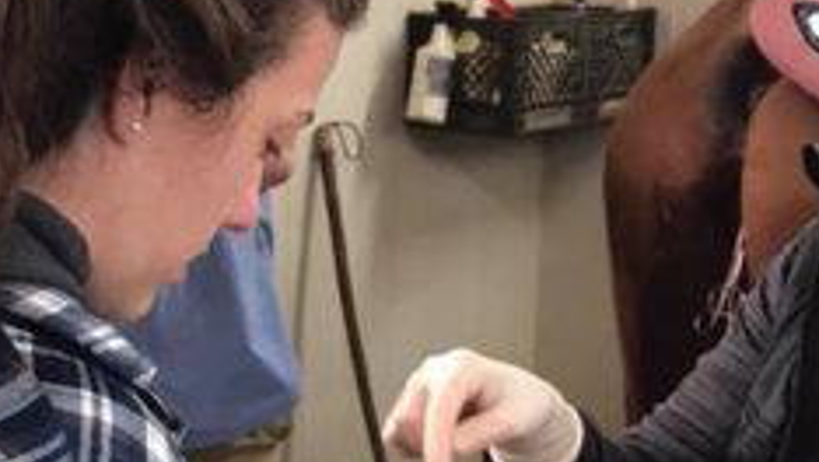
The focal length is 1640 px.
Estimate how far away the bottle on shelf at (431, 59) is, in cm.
353.3
